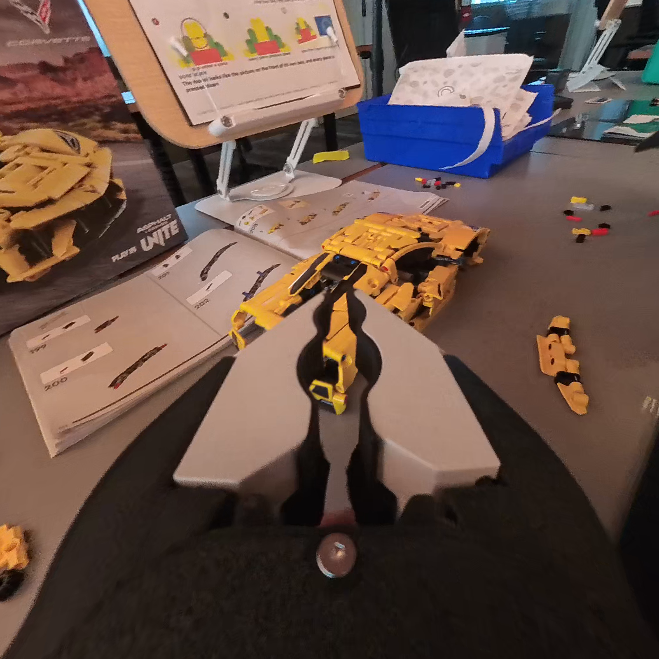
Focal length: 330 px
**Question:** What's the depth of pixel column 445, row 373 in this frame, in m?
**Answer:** Maybe 0.088 m.

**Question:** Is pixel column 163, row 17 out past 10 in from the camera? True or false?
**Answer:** true

